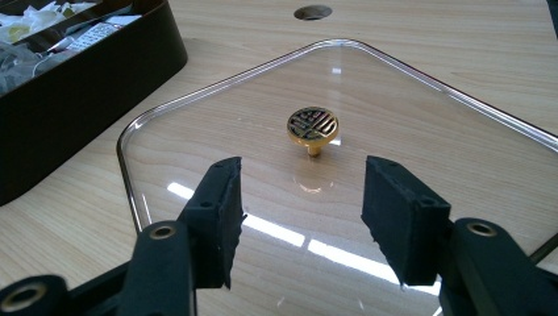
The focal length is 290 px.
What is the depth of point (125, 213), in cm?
19.0
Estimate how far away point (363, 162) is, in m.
0.20
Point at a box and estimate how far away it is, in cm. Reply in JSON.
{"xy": [69, 103], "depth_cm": 22.1}
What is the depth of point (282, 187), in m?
0.19
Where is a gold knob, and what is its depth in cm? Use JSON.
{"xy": [312, 124], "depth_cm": 18.3}
